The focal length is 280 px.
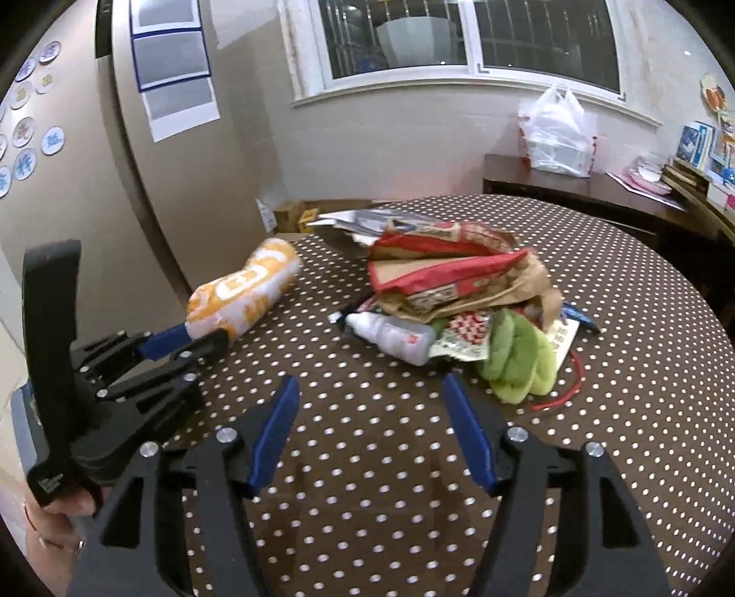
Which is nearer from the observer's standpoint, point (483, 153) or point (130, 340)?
point (130, 340)

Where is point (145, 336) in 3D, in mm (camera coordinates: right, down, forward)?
(-162, 21, 157)

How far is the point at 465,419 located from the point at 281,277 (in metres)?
0.191

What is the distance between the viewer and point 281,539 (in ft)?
0.336

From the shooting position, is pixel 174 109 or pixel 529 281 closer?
pixel 529 281

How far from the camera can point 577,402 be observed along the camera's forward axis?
0.434 feet

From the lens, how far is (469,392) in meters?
0.096

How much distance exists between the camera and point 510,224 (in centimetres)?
31.1

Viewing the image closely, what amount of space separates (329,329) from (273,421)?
0.438ft

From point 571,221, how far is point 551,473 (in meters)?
0.373

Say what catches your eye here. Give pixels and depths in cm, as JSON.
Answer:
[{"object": "table", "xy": [597, 413], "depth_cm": 12.2}]

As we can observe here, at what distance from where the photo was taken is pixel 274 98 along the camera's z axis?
103.7cm

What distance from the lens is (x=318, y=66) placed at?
0.941 m

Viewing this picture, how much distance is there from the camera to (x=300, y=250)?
12.77 inches

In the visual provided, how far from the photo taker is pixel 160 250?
0.669 m

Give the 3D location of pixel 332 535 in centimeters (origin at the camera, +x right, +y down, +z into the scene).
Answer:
(-1.8, 11.0, 10.4)

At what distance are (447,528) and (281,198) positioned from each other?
62.57 inches
